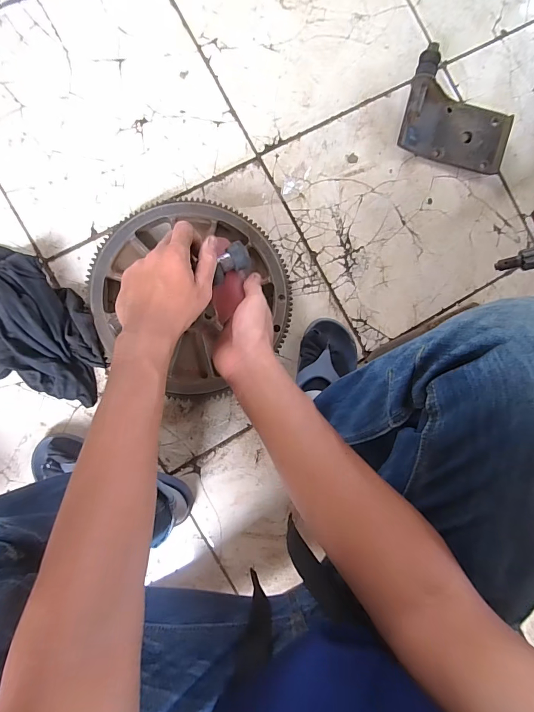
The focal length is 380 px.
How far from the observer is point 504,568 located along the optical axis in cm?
26.5

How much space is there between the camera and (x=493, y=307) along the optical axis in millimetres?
272

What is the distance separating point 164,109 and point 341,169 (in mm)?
322

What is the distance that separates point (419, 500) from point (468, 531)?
0.038m

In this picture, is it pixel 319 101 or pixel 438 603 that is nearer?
pixel 438 603

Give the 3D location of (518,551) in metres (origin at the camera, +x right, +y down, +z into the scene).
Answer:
(0.172, 0.134, 0.257)

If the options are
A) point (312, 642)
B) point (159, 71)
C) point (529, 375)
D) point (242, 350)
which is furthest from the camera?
point (159, 71)

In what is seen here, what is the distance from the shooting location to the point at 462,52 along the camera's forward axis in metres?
0.701

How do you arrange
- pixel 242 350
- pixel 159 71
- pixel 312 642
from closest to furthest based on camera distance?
1. pixel 312 642
2. pixel 242 350
3. pixel 159 71

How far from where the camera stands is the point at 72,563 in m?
0.223

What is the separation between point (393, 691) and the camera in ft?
0.772

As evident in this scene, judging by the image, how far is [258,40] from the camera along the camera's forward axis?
2.138 feet

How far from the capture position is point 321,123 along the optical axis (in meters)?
0.671

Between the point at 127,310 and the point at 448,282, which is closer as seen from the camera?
the point at 127,310

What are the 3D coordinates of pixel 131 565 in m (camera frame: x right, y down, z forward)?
(-0.087, 0.135, 0.241)

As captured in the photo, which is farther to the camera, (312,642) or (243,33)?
(243,33)

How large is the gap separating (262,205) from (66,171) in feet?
1.074

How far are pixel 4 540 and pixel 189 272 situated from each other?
0.854 ft

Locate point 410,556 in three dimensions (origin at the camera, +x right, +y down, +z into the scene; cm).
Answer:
(10.2, 14.3, 26.8)

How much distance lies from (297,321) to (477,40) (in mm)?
634

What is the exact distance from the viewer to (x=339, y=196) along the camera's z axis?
0.674 m

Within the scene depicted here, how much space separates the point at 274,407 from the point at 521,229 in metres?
0.677

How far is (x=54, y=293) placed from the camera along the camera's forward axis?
57.9 cm
